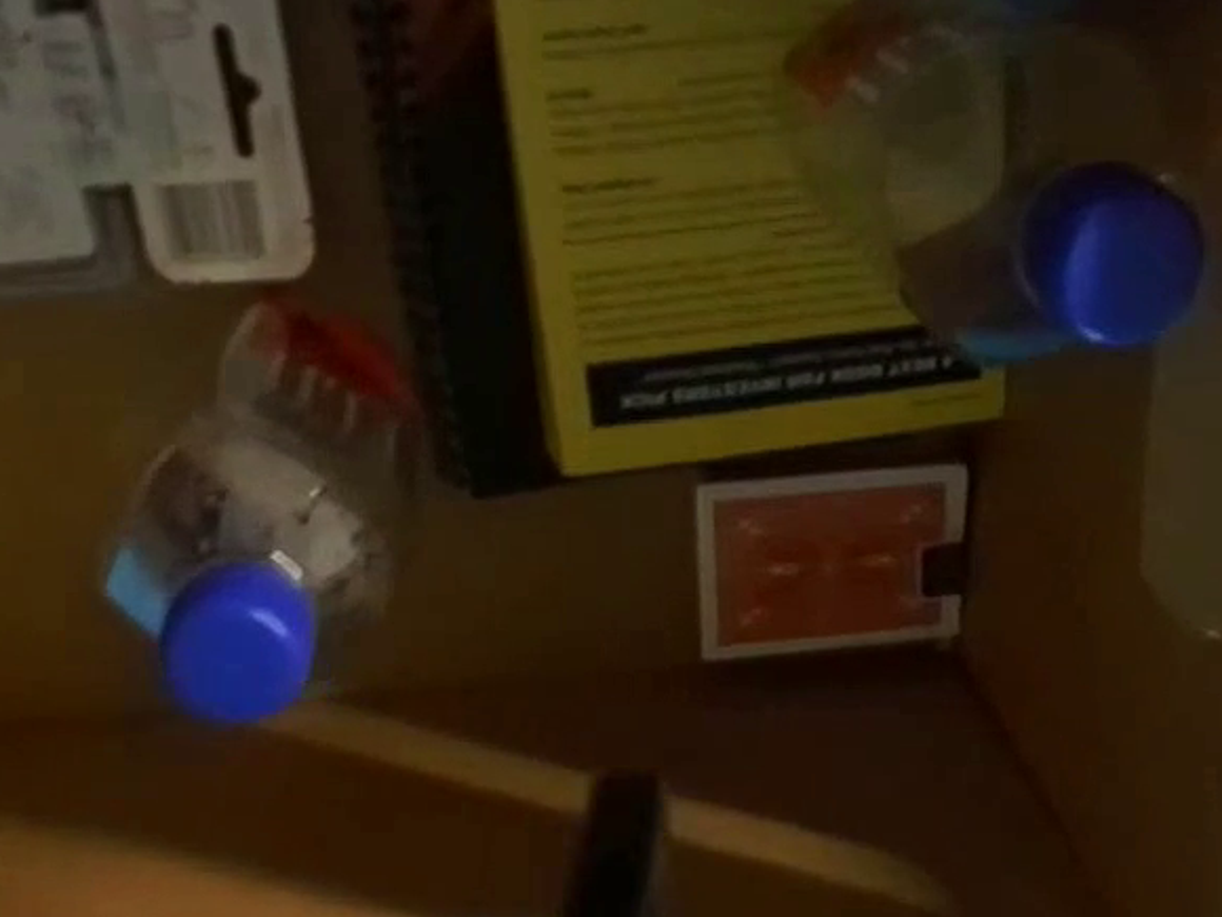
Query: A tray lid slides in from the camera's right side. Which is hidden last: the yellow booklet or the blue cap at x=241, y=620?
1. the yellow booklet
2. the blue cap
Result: 2.
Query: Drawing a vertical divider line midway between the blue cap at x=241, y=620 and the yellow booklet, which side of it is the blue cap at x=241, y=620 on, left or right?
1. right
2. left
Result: 2.
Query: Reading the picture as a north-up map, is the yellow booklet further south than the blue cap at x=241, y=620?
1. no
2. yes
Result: 1.
